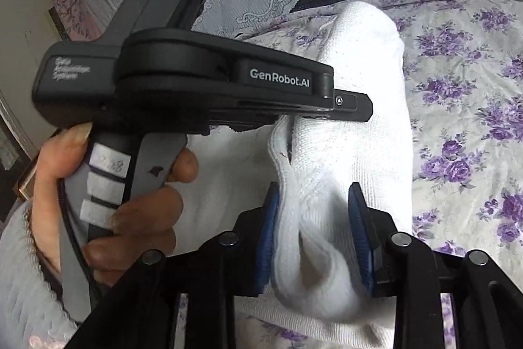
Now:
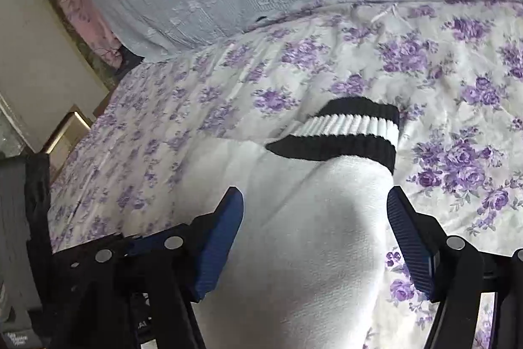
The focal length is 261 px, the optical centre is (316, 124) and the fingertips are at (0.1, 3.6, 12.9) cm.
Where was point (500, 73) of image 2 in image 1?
[414, 55]
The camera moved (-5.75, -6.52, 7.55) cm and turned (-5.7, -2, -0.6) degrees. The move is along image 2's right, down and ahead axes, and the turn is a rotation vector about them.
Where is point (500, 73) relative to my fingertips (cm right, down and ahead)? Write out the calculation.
Same point in image 1: (414, 55)
Lens distortion: too large to triangulate
Estimated depth ≈ 22.6 cm
Right of the camera ≈ 19.8 cm
Down from the camera ≈ -5.4 cm
Offset = (right, down, depth) − fingertips = (19.8, -5.4, 22.6) − (0.1, 3.6, 12.9) = (19.7, -9.0, 9.7) cm
Between the fingers? no
